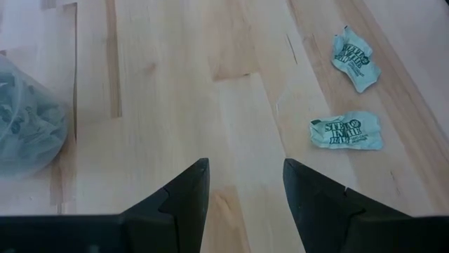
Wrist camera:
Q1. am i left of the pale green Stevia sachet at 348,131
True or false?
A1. True

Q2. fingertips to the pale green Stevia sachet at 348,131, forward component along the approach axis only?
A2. About 6.9 cm, forward only.

